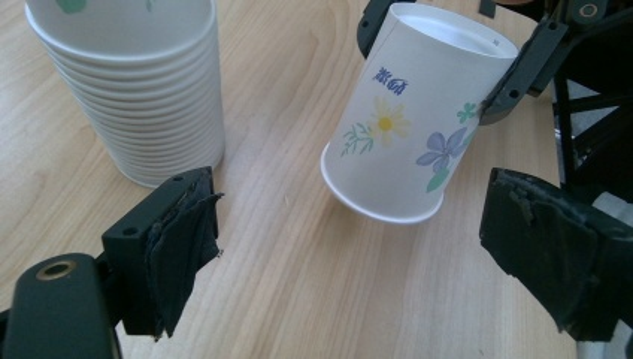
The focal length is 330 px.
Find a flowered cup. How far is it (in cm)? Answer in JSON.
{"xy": [441, 59], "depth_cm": 11.7}
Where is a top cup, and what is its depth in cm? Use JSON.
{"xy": [106, 30], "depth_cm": 11.4}
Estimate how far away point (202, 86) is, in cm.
15.7
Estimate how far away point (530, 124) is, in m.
0.31
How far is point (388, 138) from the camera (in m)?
0.14
